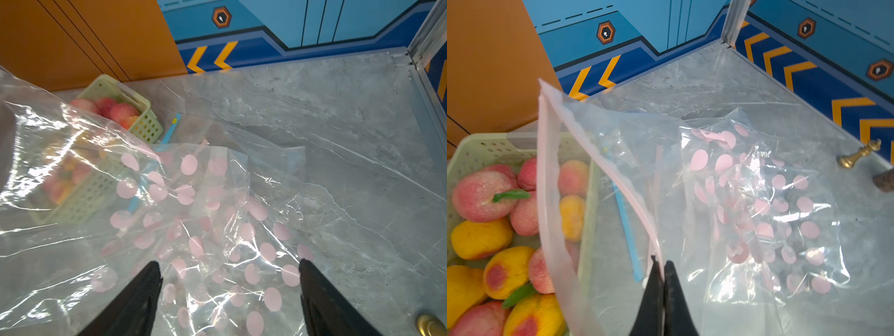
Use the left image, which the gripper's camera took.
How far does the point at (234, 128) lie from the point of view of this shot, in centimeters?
43.5 centimeters.

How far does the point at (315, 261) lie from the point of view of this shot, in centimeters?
30.2 centimeters.

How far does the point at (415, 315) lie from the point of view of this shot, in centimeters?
25.3 centimeters.

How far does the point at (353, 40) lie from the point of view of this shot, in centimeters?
44.6 centimeters.

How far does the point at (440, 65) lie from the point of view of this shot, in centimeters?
39.5 centimeters.

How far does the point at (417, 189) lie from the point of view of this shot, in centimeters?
30.7 centimeters.

